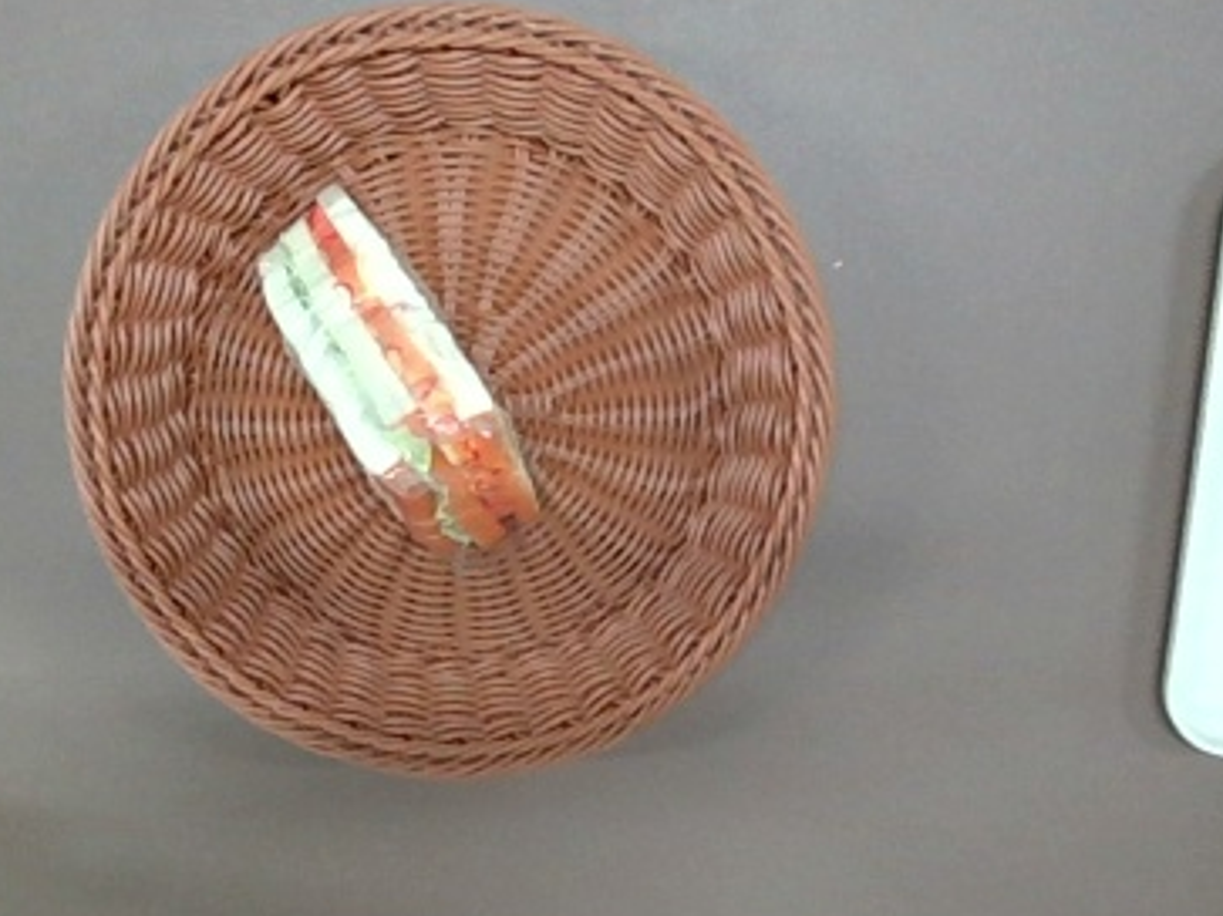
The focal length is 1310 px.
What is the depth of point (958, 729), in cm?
58.6
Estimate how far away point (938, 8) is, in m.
0.51
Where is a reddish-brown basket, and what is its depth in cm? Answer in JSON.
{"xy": [608, 254], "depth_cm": 52.4}
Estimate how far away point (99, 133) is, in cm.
52.2
